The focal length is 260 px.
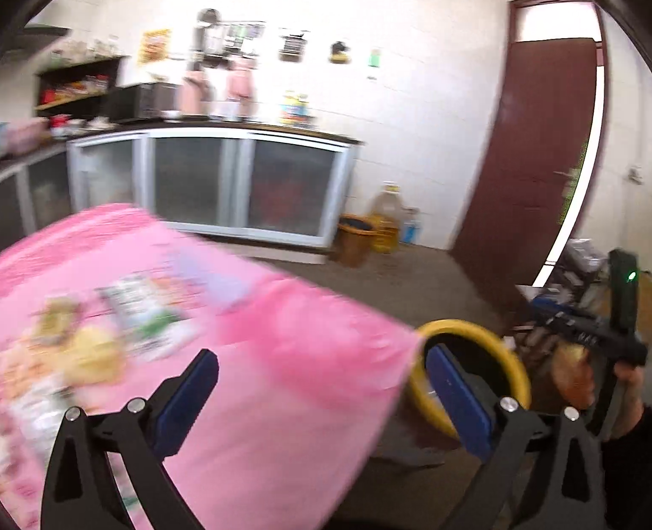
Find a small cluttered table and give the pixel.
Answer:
[568,277]

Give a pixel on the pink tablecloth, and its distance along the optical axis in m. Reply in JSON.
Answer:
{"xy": [280, 370], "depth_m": 0.272}

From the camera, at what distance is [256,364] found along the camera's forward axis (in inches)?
10.74

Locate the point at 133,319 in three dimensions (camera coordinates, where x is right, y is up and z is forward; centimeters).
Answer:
(-23.5, -6.3, 25.0)

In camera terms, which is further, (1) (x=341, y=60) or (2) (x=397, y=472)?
(1) (x=341, y=60)

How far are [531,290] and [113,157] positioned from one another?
7.568 ft

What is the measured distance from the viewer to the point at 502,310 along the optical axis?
55.98 inches

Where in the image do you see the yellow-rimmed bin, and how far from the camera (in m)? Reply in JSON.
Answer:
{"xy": [509, 361], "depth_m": 0.419}

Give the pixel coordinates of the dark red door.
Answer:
[530, 149]

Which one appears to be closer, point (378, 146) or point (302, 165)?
point (302, 165)

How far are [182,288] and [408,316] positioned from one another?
1.181m

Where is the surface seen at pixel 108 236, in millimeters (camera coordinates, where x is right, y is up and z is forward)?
(-477, 70, 423)

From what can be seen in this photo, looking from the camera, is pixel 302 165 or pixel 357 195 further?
pixel 357 195

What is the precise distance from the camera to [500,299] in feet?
4.791

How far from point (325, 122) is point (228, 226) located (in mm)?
971

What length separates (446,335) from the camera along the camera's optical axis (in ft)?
1.628

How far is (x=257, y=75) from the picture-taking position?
1.379 metres

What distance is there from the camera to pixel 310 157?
1.231m

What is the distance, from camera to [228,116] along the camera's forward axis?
113.3 cm

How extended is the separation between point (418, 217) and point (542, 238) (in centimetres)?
107.4

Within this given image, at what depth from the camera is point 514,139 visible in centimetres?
133.9
